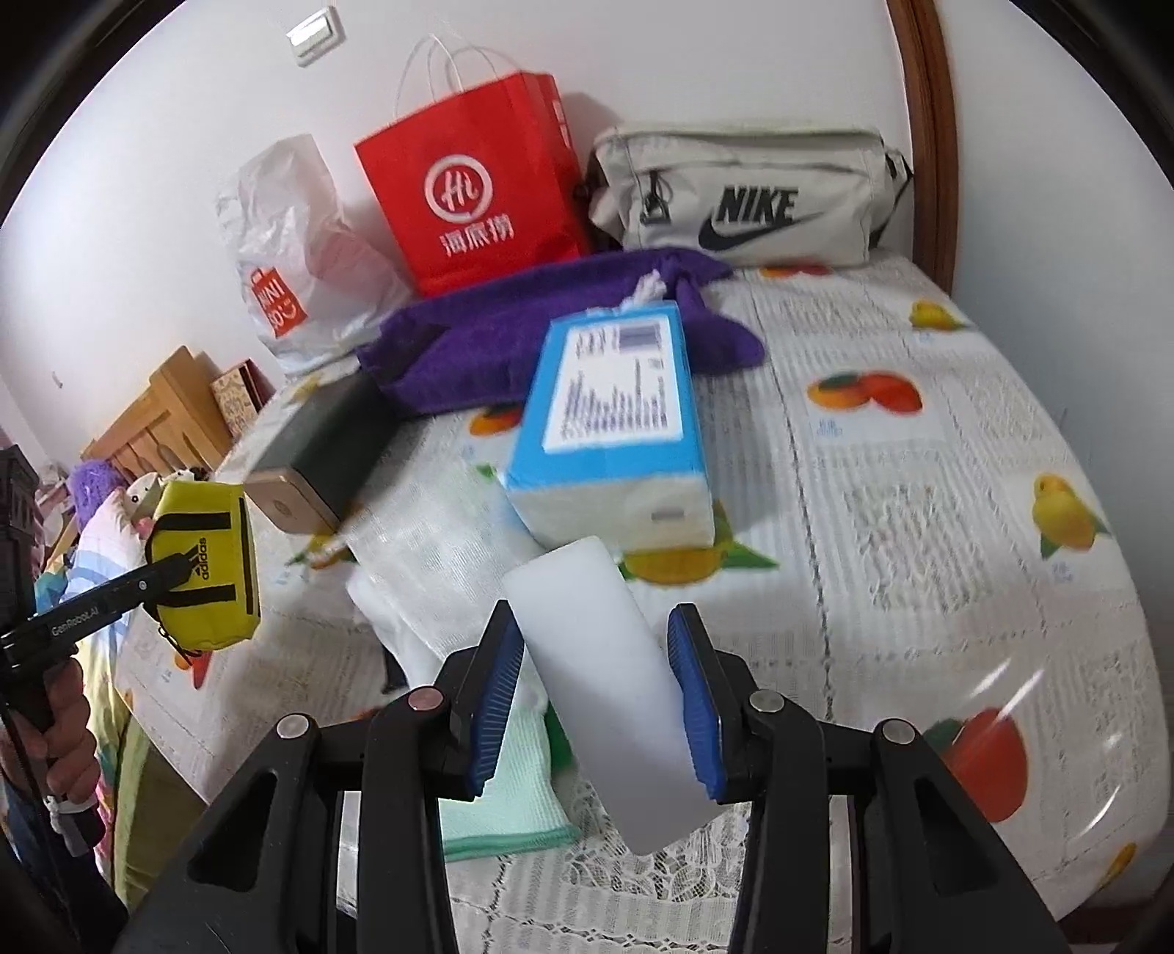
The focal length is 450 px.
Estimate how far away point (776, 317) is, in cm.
35.4
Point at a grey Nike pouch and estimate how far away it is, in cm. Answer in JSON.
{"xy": [748, 194], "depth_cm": 37.0}
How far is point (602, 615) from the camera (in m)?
0.116
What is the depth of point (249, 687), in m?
0.216
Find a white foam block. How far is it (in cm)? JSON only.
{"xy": [609, 680], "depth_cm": 10.1}
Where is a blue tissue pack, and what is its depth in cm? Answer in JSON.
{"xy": [609, 461], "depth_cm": 19.3}
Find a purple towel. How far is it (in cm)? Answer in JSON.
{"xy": [462, 349], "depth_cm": 43.2}
